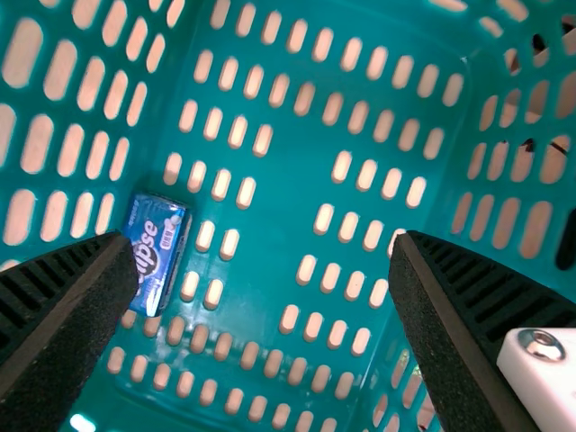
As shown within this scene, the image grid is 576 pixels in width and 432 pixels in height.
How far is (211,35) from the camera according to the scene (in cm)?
23.2

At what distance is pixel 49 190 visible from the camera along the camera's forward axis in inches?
6.54

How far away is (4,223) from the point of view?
0.491 feet

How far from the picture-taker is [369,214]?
0.240m

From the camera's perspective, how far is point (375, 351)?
249 millimetres

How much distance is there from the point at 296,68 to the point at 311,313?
0.167 metres

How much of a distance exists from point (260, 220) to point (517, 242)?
0.490 ft

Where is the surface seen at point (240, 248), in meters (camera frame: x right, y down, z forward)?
(-0.033, 0.027, 0.244)

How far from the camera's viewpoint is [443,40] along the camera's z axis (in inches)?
8.87

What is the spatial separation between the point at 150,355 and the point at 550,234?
253 mm

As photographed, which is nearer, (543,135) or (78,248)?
(78,248)

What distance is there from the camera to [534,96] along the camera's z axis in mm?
173

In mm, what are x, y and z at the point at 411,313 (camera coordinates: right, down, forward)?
(35, 29, 98)

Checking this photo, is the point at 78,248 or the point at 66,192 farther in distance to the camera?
the point at 66,192

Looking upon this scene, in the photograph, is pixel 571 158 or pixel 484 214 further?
pixel 484 214

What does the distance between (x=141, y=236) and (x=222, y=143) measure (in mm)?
80

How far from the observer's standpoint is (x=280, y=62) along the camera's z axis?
0.232m

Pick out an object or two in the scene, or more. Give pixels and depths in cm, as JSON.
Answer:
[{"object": "blue box", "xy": [157, 246], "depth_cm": 22.2}]
